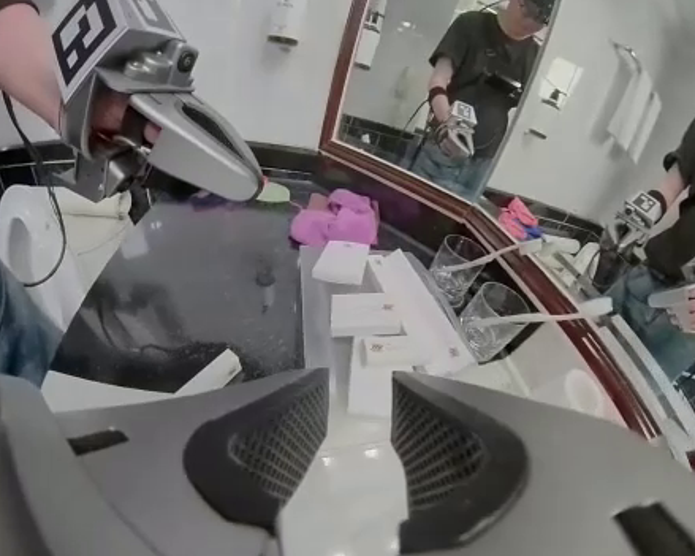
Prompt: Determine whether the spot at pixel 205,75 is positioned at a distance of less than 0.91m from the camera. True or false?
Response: true

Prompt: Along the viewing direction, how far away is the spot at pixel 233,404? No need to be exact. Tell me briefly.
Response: Around 0.08m.

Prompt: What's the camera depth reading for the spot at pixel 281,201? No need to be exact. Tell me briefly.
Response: Roughly 0.51m.

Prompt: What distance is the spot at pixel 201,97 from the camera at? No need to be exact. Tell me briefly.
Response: Somewhere near 0.40m.

